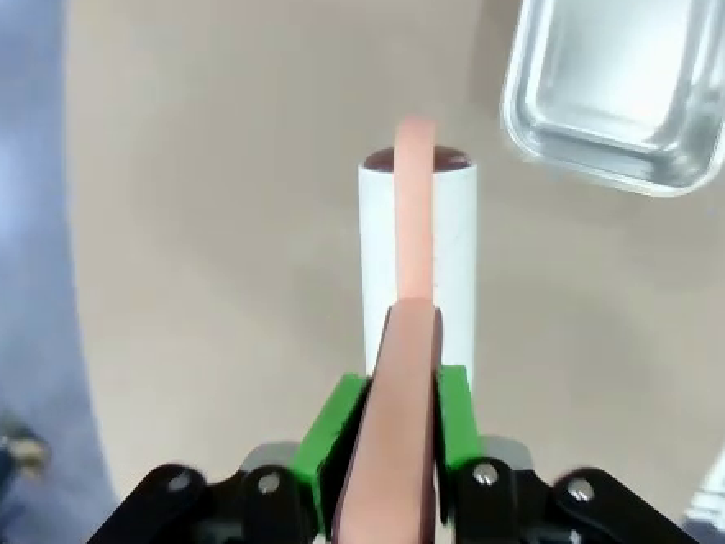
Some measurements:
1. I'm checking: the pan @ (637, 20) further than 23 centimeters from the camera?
Yes.
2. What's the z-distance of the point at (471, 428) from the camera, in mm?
124
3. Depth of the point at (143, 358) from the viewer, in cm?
52.8
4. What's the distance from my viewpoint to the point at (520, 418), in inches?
17.6
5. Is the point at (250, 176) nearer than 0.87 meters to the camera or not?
Yes.
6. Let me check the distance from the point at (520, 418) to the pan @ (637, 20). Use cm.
30.2
